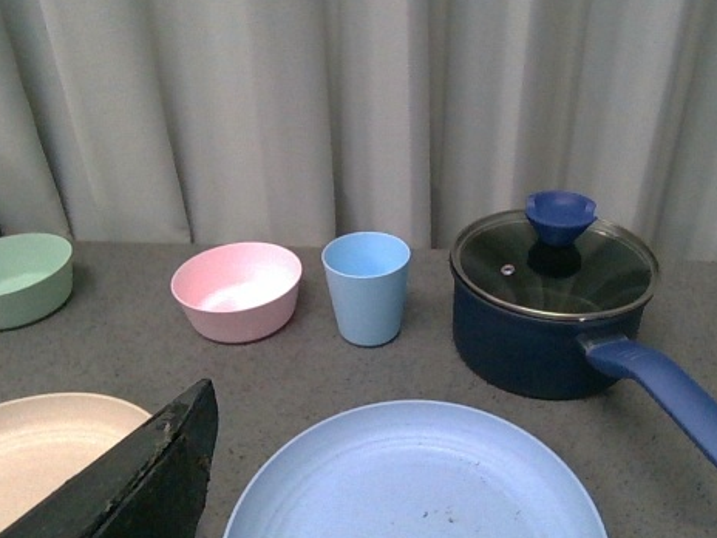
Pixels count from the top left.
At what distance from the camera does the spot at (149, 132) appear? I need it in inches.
Around 26.0 inches.
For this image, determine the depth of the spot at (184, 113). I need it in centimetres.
66.8 centimetres or so.
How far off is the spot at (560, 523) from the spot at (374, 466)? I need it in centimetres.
Around 13.0 centimetres.
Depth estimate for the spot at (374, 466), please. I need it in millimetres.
Depth: 438 millimetres.
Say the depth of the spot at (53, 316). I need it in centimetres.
Depth: 63.1 centimetres.
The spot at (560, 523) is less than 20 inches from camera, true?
Yes
